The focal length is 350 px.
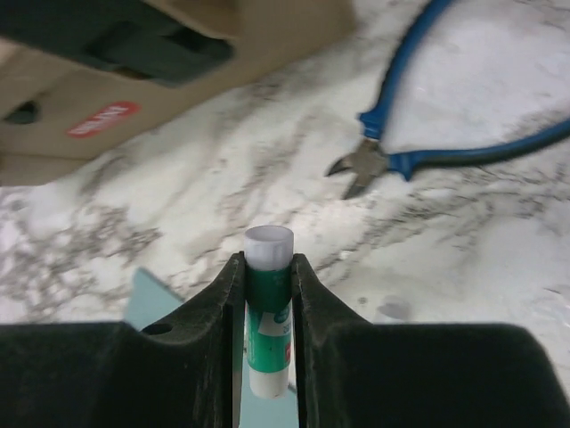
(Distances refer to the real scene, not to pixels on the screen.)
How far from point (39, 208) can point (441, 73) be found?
483mm

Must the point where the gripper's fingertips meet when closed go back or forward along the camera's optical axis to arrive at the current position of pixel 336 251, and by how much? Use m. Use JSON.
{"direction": "forward", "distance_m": 0.122}

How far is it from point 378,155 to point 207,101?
0.556 ft

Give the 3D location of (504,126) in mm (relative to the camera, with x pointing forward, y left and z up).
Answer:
(217, -136, 57)

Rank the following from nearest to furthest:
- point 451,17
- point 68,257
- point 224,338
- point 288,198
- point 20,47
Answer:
point 224,338 < point 20,47 < point 451,17 < point 288,198 < point 68,257

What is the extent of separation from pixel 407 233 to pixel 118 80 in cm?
22.1

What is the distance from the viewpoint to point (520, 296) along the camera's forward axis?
0.218m

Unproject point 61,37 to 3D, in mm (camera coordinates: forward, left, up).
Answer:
(136, 89, 71)

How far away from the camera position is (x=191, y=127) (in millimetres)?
327

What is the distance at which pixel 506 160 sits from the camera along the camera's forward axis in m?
0.217

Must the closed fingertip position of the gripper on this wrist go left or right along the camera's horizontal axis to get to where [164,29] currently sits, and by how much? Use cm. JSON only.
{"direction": "left", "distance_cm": 4.6}

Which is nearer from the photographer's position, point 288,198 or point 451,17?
point 451,17

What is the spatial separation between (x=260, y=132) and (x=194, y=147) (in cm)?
7.2

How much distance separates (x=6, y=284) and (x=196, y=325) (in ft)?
1.877

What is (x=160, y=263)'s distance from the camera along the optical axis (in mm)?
356

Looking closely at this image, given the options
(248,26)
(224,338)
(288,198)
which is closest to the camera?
(224,338)

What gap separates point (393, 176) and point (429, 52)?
0.086 metres

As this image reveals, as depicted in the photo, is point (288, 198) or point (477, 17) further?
point (288, 198)

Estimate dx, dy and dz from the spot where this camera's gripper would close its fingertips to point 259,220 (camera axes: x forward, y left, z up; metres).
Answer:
(0.151, 0.018, 0.016)

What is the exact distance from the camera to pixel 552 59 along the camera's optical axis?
20.4 cm

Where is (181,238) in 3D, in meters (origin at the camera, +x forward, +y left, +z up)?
(0.341, 0.104, -0.021)

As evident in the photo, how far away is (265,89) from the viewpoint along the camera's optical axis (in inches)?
11.43

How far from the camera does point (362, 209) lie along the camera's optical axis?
0.260m

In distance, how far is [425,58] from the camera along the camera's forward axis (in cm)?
23.5

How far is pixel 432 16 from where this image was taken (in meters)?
0.219

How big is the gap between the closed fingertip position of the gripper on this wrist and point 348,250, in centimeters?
12.9

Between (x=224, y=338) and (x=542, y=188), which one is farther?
(x=542, y=188)
